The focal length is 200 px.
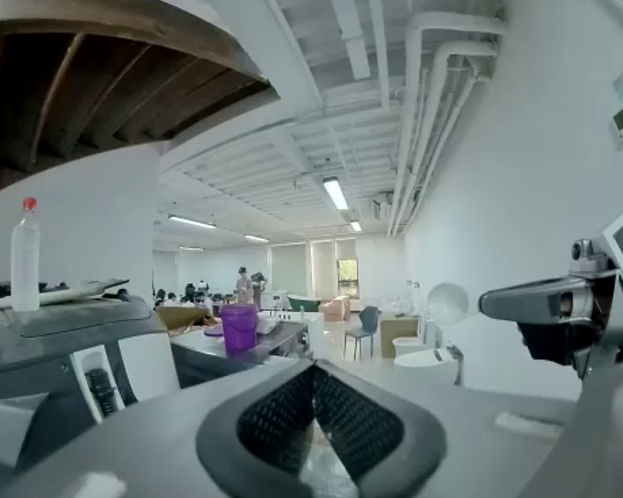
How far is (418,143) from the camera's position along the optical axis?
5.248ft

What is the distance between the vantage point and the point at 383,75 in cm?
97.3

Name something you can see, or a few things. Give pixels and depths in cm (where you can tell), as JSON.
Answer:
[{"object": "purple tub", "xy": [239, 327], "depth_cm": 74.3}, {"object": "clear bottle", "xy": [25, 255]}, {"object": "washing machine", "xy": [37, 346]}]

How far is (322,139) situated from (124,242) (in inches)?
85.07

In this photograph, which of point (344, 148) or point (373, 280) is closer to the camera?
point (344, 148)

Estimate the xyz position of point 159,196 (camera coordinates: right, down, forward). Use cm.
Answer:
(-264.7, -95.3, 305.2)

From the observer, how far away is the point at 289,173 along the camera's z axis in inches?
112.85

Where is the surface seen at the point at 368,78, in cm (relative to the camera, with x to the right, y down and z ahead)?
(37.4, -113.3, 111.1)

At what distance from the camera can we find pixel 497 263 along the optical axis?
3.689 feet

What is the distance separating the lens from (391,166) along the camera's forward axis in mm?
2333

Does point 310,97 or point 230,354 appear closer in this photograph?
point 230,354

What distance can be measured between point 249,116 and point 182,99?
1.657 ft

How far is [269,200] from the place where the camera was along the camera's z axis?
387.2 cm

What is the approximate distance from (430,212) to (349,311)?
3.356m

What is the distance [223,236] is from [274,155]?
3.391 m

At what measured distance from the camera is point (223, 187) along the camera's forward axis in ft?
10.374

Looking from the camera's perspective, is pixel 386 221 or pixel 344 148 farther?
pixel 386 221

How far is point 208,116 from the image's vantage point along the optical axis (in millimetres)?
1513
